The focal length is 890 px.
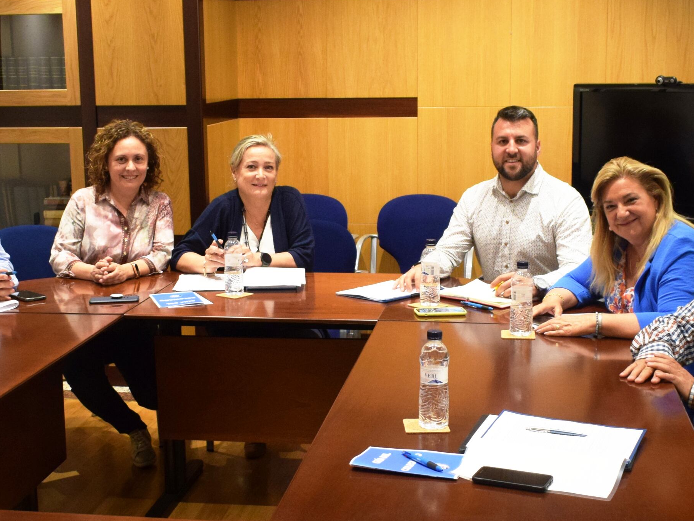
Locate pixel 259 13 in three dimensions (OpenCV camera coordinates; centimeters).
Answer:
(-52, -147, 526)

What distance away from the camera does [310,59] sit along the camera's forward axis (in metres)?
5.26

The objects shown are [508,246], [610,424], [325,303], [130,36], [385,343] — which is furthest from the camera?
[130,36]

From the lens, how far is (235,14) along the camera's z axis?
5.26 metres

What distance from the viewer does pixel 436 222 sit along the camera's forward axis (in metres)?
4.68

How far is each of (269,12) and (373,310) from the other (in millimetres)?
2763

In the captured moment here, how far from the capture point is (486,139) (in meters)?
5.13

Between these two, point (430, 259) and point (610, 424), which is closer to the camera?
point (610, 424)

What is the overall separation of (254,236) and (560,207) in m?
1.33

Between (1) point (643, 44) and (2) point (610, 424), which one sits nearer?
(2) point (610, 424)

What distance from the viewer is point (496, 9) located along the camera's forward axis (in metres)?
5.00

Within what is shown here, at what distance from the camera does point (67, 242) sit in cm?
377

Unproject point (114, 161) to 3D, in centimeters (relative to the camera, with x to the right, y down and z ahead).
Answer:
(-98, -42, 377)

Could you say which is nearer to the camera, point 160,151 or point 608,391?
point 608,391

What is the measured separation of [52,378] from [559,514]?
2197 mm

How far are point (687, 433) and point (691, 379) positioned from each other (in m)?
0.35

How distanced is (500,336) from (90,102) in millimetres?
2994

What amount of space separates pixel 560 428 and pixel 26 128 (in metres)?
3.86

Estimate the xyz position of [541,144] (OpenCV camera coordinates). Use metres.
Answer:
(1.12, -0.67, 5.04)

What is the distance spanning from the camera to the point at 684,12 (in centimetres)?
482

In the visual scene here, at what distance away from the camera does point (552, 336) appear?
8.87 ft

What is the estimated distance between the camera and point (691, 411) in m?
2.41

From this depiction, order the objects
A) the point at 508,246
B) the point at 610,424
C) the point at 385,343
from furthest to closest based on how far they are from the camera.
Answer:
the point at 508,246 → the point at 385,343 → the point at 610,424
